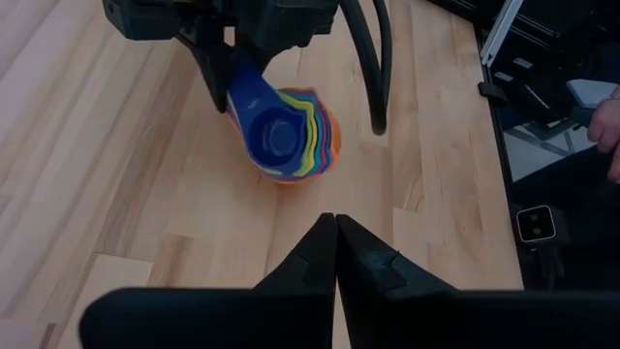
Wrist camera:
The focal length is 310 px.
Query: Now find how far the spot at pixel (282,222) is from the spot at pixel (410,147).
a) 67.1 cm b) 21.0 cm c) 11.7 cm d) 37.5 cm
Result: b)
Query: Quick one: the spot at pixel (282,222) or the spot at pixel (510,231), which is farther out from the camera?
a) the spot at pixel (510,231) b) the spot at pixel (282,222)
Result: a)
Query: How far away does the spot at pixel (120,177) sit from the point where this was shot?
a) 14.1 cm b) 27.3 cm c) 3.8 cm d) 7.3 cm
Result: b)
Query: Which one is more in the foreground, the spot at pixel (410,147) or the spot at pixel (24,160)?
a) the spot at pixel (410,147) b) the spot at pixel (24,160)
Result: b)
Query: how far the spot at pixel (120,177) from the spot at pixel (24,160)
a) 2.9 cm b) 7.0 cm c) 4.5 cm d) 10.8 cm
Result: b)
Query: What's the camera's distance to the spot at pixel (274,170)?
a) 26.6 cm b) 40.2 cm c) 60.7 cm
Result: a)
